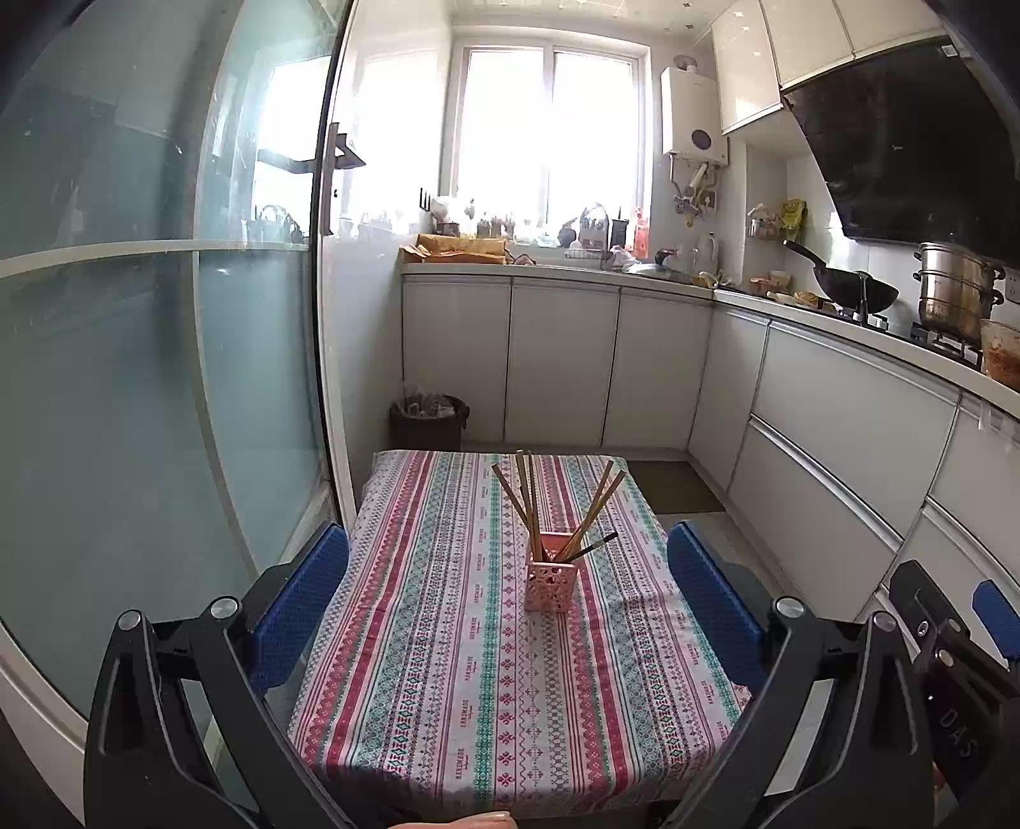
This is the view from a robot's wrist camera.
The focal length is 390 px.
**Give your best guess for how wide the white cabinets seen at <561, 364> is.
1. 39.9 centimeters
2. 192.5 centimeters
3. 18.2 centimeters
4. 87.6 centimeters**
1

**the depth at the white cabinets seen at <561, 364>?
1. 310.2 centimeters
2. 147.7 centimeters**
2

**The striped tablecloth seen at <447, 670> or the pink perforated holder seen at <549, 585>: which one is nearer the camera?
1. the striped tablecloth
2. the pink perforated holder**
1

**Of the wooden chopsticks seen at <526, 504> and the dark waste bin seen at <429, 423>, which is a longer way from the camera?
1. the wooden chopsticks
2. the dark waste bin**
2

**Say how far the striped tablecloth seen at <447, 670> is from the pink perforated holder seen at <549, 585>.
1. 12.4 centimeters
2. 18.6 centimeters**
2

